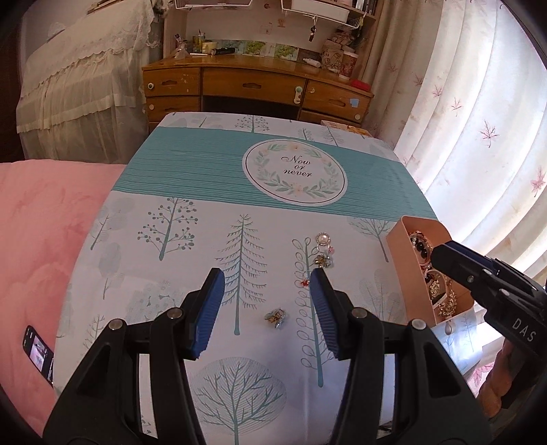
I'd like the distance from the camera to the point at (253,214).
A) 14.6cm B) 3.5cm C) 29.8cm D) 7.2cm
C)
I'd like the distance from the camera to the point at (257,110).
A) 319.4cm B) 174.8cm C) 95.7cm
C)
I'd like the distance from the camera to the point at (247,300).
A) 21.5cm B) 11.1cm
A)
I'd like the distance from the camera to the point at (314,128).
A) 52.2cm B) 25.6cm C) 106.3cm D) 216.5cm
A)
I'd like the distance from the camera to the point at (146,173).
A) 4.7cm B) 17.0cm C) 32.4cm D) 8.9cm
C)
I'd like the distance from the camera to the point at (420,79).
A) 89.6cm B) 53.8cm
B)
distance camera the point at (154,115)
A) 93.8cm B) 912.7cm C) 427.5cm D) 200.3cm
A)
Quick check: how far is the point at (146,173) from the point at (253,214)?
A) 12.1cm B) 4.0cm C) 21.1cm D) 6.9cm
C)
